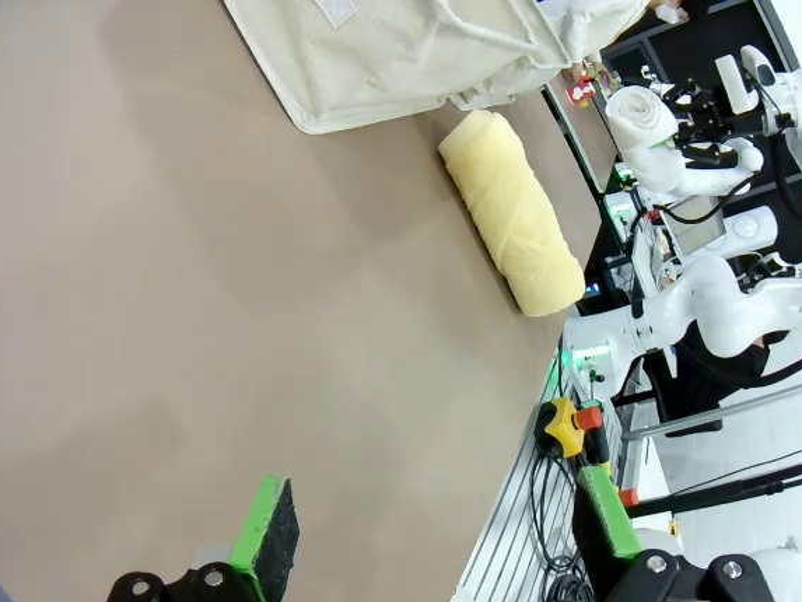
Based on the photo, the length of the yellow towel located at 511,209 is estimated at 0.218 metres.
